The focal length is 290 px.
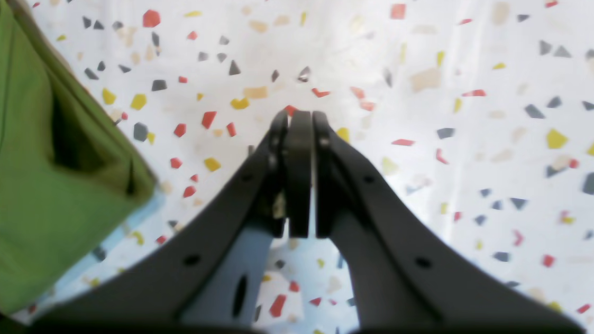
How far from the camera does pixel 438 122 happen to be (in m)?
0.18

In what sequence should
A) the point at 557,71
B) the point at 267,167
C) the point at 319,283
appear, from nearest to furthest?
the point at 267,167 → the point at 557,71 → the point at 319,283

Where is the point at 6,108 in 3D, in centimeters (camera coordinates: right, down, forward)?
(-21.7, -4.4, 21.8)

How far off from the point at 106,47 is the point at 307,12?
150mm

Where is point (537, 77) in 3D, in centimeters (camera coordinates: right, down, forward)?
(14.1, -5.2, 16.3)

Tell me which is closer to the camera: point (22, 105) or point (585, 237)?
point (585, 237)

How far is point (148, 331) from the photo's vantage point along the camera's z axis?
4.0 cm

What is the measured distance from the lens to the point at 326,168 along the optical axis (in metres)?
0.09

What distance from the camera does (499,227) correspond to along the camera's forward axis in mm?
181

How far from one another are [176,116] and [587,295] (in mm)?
298

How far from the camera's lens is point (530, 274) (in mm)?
182

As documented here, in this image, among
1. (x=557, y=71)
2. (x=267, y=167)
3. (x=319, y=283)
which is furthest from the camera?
(x=319, y=283)

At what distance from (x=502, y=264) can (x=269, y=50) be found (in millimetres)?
206

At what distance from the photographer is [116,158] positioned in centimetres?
22.3

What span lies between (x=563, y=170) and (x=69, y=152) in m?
0.35

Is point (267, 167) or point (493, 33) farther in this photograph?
point (493, 33)

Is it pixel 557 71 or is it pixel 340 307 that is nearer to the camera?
pixel 557 71

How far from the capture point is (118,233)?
23.7 centimetres

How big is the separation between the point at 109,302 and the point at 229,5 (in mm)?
192

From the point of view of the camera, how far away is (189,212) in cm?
22.1

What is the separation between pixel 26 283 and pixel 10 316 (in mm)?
65

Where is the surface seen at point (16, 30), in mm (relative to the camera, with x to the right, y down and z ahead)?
(-208, -101, 214)

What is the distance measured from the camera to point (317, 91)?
189 mm
